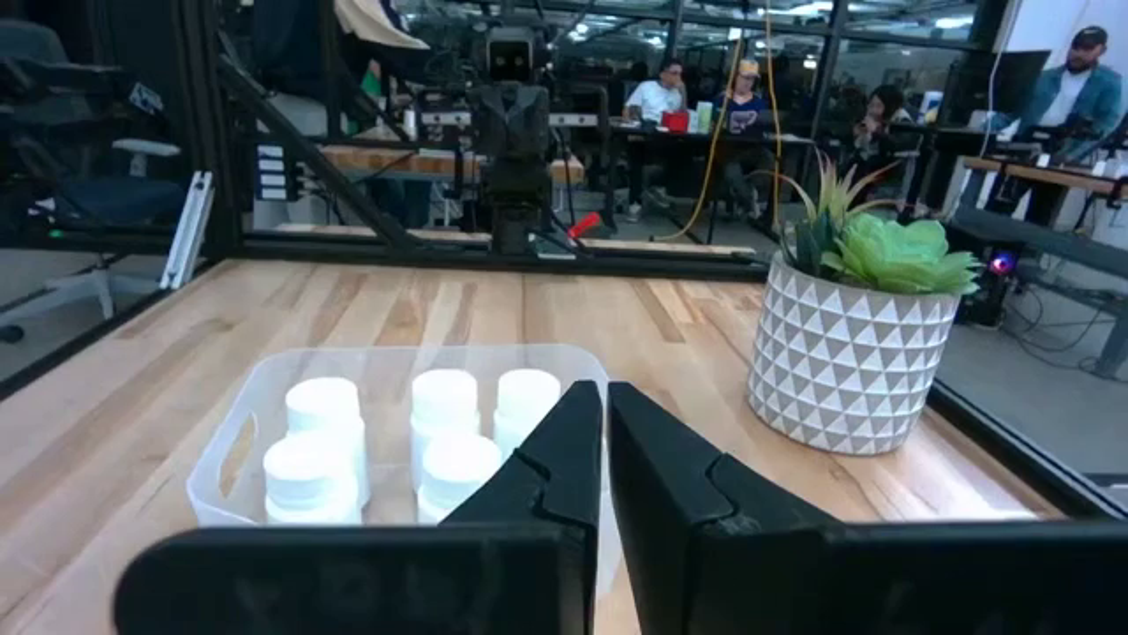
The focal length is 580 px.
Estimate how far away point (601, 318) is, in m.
0.632
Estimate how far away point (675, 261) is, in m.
0.810
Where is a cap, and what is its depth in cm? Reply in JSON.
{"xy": [1090, 36], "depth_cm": 326.6}
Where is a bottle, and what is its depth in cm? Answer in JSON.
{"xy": [464, 455], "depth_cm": 26.4}
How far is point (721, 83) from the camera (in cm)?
407.7
